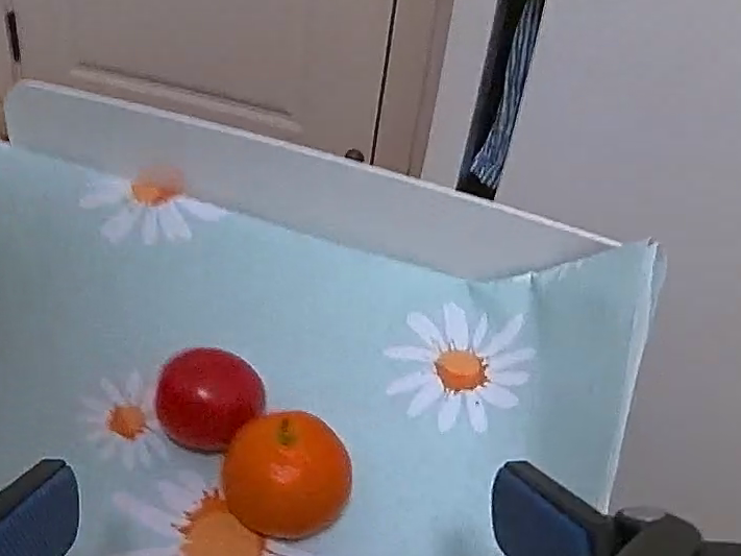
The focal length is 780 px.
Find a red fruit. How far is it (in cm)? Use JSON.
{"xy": [210, 399], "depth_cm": 22.8}
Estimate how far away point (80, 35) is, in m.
1.407
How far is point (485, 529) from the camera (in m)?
0.220
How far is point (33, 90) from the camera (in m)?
0.322
